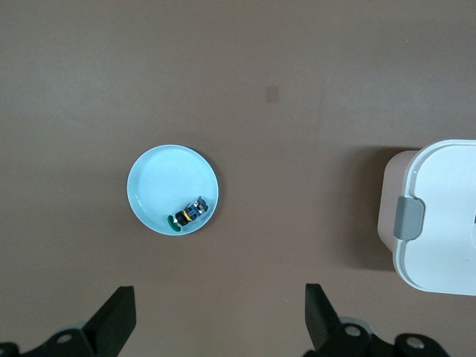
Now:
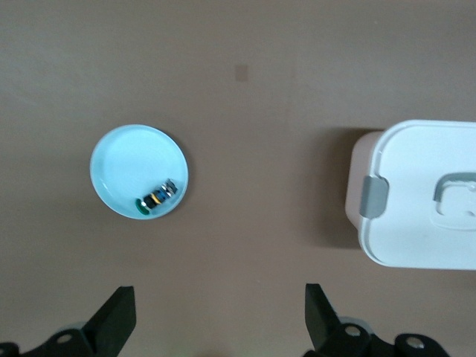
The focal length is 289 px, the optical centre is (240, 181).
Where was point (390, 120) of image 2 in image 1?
[424, 138]
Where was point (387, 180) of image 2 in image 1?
[423, 201]
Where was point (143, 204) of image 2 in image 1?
[174, 220]
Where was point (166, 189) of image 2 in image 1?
[197, 206]
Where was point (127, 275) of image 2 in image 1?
[156, 289]
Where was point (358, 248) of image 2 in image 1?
[393, 271]
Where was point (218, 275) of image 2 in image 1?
[246, 293]
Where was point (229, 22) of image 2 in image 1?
[260, 47]
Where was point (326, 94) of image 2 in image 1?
[356, 113]
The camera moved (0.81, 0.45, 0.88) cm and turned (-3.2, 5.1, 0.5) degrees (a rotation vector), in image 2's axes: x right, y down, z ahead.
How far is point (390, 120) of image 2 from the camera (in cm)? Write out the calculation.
Same point in image 1: (424, 138)
Lens distortion: small
Without the rotation = (424, 138) rotated by (3.2, -5.1, -0.5) degrees = (391, 122)
Disparity in y = 122 - 120 = 2 px, too small to triangulate
Estimated depth ~ 57.4 cm
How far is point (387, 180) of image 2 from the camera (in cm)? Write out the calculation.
Same point in image 1: (423, 201)
Lens distortion: small
Without the rotation = (423, 201) rotated by (3.2, -5.1, -0.5) degrees = (389, 183)
Disparity in y = 183 - 180 = 3 px, too small to triangulate
Estimated depth ~ 44.1 cm
